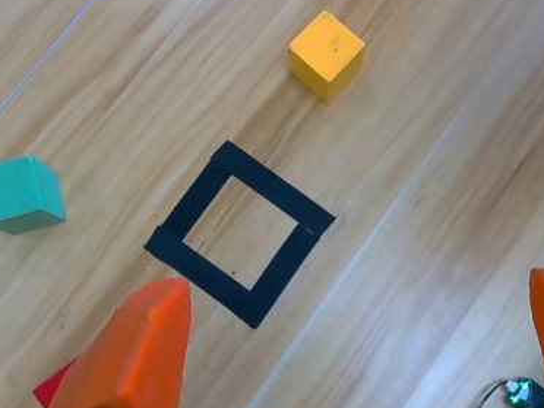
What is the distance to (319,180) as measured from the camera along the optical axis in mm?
436

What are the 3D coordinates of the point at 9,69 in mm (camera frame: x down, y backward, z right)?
(-102, -474, -201)

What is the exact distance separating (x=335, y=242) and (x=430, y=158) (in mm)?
97

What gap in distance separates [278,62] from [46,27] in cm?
18.4

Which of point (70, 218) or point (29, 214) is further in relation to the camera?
point (70, 218)

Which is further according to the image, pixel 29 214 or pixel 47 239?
pixel 47 239

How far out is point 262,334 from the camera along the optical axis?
41.3 cm

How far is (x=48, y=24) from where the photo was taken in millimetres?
480

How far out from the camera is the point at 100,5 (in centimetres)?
48.1

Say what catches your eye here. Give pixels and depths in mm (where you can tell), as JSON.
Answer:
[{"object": "red cube", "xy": [54, 382]}, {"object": "green cube", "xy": [18, 193], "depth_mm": 407}]

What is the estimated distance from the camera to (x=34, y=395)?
16.37 inches

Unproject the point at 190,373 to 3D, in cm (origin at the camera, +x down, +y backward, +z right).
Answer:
(12.2, -41.1, -5.8)

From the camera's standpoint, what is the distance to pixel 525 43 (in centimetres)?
45.0

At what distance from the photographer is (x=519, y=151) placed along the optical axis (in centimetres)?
43.0

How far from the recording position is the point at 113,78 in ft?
1.529

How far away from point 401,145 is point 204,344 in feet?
0.686

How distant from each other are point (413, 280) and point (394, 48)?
0.595 feet

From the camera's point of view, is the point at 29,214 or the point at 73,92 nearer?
the point at 29,214
